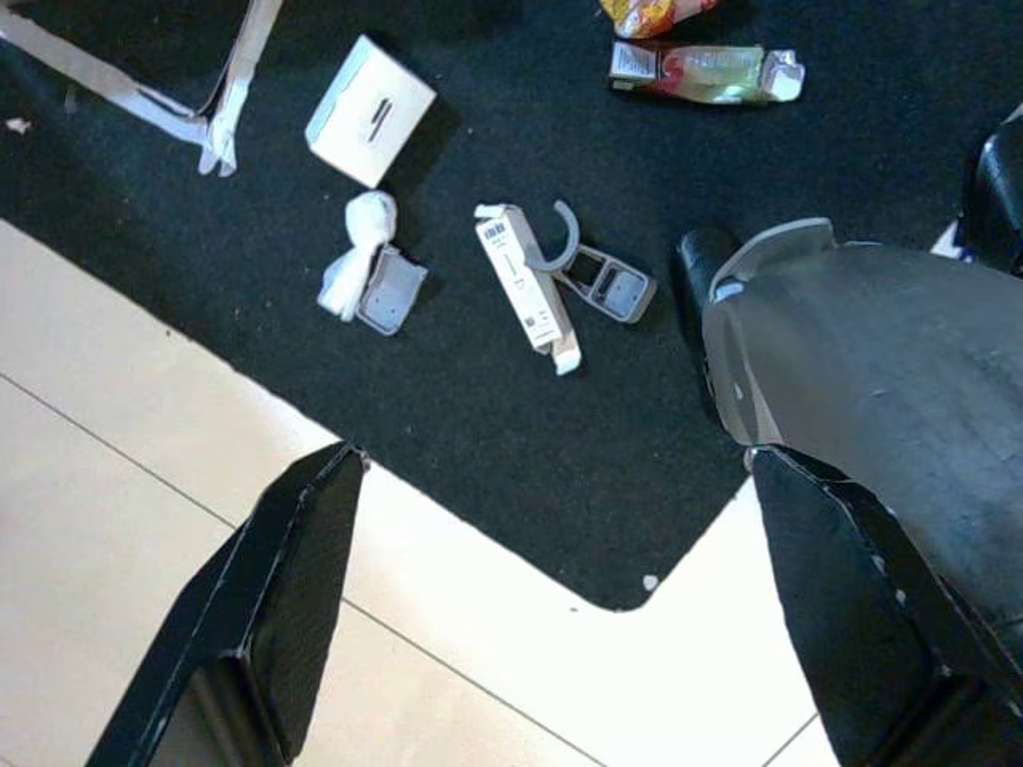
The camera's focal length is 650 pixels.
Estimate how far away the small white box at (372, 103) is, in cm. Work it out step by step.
Real size ≈ 10.1 cm
Edge pixels: (332, 165), (399, 64)
Size in the image = √((399 − 332)² + (165 − 64)²) = 121 px
Distance = focal length × real size ÷ size in the image = 650 × 10.1 ÷ 121 = 54.3 cm
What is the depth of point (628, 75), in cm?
53.8
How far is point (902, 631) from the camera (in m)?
0.071
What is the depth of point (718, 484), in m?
0.651
